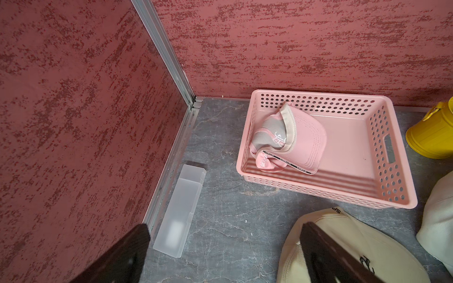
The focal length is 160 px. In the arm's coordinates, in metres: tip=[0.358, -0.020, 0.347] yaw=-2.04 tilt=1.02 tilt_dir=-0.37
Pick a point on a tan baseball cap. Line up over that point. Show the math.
Tan baseball cap: at (381, 254)
Going straight down, the gripper lands at: (249, 239)
Gap right in the image ≈ 0.254 m
Gap up in the image ≈ -0.026 m
Image right, in the arm's axes = (cos(yaw), sin(yaw)) = (cos(-2.04), sin(-2.04)) = (-0.452, -0.892)
Image up, in the arm's axes = (-sin(yaw), cos(yaw)) = (0.892, -0.452)
Move = gap right × image right + gap up × image up = 0.254 × (-0.452, -0.892) + (-0.026) × (0.892, -0.452) = (-0.138, -0.215) m
New position = tip + move = (0.358, -0.020) + (-0.138, -0.215) = (0.220, -0.235) m
Distance to move = √((-0.138)² + (-0.215)²) = 0.255 m
Lined up already (within 0.02 m)? 0.255 ≥ 0.02, so no
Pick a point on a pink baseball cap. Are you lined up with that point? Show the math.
Pink baseball cap: at (301, 151)
Going straight down, the gripper lands at: (249, 239)
Gap right in the image ≈ 0.157 m
Gap up in the image ≈ 0.190 m
Image right, in the arm's axes = (cos(yaw), sin(yaw)) = (cos(-2.04), sin(-2.04)) = (-0.452, -0.892)
Image up, in the arm's axes = (-sin(yaw), cos(yaw)) = (0.892, -0.452)
Move = gap right × image right + gap up × image up = 0.157 × (-0.452, -0.892) + 0.190 × (0.892, -0.452) = (0.099, -0.226) m
New position = tip + move = (0.358, -0.020) + (0.099, -0.226) = (0.457, -0.246) m
Distance to move = √(0.099² + (-0.226)²) = 0.247 m
Lined up (within 0.02 m)? 0.247 ≥ 0.02, so no
